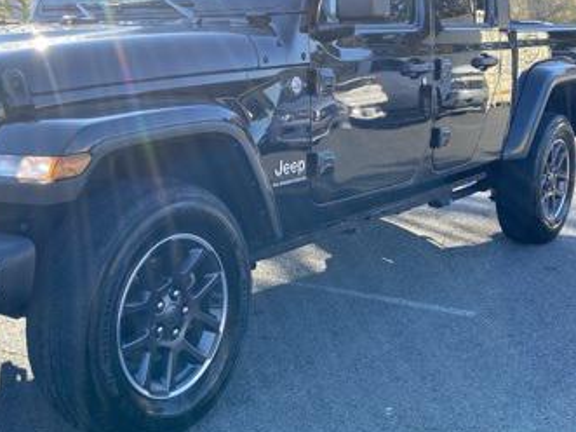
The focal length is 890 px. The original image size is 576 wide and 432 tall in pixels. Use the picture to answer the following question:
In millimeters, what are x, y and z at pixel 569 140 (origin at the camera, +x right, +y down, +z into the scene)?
(1899, -512, 6235)

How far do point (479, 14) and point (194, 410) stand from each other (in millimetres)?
3050

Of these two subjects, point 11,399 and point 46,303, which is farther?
point 11,399

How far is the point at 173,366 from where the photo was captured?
3.14 metres

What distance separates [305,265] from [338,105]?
1809mm

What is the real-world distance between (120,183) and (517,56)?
340 cm

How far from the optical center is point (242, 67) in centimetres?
336

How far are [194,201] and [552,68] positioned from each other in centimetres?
360

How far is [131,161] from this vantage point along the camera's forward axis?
2968 mm

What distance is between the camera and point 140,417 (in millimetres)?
2924

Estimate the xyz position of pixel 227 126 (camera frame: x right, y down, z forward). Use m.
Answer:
(-0.22, -0.31, 3.11)

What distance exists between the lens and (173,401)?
3088 millimetres

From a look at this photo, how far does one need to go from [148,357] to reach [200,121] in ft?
2.74

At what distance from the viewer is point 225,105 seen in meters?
3.28

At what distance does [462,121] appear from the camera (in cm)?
494

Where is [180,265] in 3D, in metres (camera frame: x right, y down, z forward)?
(-0.38, 0.18, 3.11)

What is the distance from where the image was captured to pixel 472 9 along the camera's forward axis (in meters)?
5.06

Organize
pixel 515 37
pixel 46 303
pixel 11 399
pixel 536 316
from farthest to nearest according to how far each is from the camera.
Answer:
pixel 515 37, pixel 536 316, pixel 11 399, pixel 46 303

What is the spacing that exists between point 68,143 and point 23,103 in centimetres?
24

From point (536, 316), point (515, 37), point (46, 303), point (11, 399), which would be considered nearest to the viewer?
point (46, 303)

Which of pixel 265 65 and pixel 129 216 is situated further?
pixel 265 65

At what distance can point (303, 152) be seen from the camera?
3688mm

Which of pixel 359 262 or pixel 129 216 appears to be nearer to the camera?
pixel 129 216
